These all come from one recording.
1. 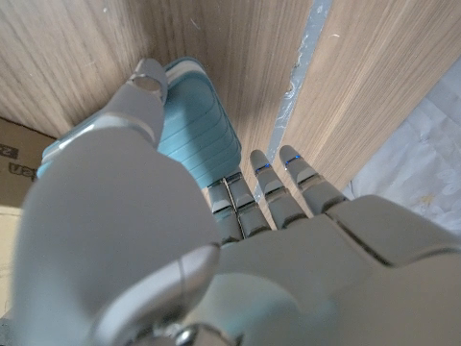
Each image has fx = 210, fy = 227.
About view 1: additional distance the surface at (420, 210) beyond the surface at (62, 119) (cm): 20.8
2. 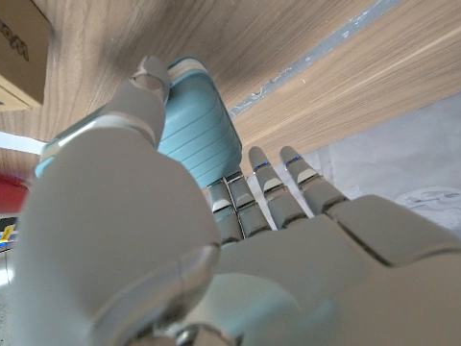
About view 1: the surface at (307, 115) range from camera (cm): 27.0
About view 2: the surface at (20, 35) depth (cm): 13.2
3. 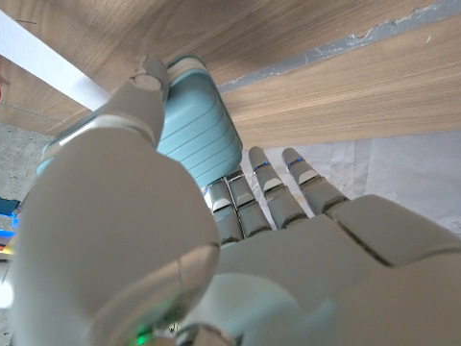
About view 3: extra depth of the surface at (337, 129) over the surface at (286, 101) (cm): 7.2
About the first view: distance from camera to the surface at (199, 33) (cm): 15.7
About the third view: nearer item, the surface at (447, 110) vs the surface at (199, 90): surface at (199, 90)
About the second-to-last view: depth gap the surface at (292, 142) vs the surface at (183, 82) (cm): 32.2
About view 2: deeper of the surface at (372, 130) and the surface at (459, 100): surface at (372, 130)
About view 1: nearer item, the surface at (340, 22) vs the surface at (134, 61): surface at (134, 61)
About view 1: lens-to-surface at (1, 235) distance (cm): 13.3
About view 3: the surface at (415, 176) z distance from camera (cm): 35.3
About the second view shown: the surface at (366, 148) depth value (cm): 41.4
